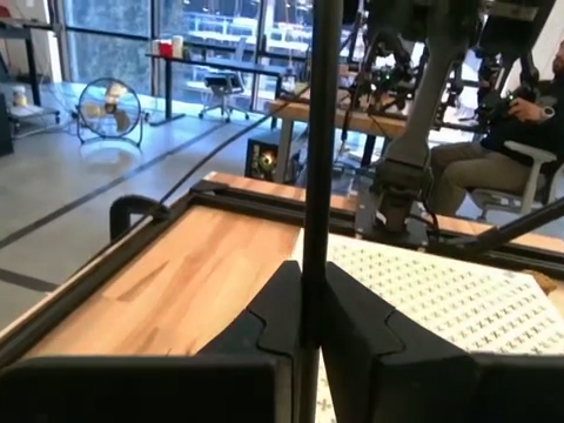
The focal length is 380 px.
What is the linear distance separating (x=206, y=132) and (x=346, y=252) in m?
5.04

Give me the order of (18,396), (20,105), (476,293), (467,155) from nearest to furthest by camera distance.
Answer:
(18,396), (476,293), (467,155), (20,105)

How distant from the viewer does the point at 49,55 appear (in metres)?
5.31

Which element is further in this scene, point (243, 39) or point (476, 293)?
point (243, 39)

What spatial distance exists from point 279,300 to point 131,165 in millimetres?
4222

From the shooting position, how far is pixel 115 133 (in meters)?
4.77

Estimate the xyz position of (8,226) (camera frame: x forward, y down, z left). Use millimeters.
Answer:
(2535, 100, 1859)

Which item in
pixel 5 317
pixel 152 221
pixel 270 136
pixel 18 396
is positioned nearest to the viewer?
pixel 18 396

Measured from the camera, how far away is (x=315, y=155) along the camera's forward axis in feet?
0.28

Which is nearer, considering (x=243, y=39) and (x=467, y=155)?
(x=467, y=155)

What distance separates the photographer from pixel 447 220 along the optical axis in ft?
2.78

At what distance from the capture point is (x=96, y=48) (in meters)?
5.42

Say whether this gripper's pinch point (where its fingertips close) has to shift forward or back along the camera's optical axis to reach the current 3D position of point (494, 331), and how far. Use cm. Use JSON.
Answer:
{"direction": "forward", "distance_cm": 18.1}

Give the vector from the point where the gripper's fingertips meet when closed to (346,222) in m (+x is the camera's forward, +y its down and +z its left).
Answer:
(0.633, 0.001, -0.116)

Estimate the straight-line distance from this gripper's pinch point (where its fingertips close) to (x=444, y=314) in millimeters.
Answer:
242

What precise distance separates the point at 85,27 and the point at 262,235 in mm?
6010

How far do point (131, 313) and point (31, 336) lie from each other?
0.11m

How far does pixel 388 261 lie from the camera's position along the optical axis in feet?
1.22

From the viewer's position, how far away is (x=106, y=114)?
4.76 meters

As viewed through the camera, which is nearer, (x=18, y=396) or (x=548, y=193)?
(x=18, y=396)

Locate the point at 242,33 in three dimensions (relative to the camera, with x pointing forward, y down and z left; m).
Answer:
(5.071, -2.366, 0.524)

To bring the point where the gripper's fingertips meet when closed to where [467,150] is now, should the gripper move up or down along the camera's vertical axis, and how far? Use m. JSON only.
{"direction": "up", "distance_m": 0.451}

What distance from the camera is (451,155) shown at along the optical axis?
110.61 inches

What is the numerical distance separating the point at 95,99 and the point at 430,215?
5067 mm

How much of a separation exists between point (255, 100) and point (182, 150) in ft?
4.11

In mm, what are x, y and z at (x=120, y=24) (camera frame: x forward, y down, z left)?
(5322, -2639, 2276)

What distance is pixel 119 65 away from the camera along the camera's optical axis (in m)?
5.47
